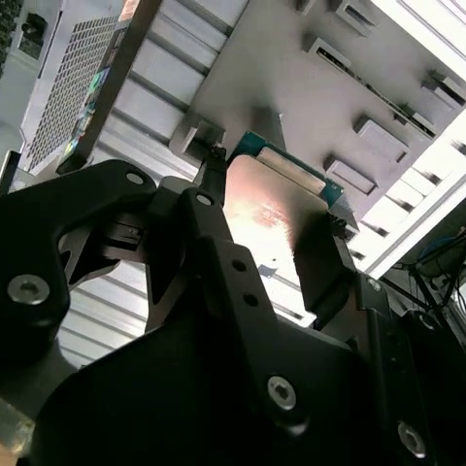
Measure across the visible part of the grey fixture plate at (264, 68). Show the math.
True size ≈ 21.5 cm
Edge pixels: (230, 38), (423, 149)
Size in the image = √((423 - 230)² + (149 - 38)²) = 223 px
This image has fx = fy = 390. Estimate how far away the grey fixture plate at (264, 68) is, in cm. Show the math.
Depth = focal length · true size / size in the image = 390 · 21.5 / 223 = 37.6 cm
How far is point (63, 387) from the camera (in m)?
0.058
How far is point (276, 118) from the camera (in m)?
0.346
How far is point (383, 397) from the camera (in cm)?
7.2
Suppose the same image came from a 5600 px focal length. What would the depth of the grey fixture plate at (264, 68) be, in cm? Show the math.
Depth = focal length · true size / size in the image = 5600 · 21.5 / 223 = 539.9 cm
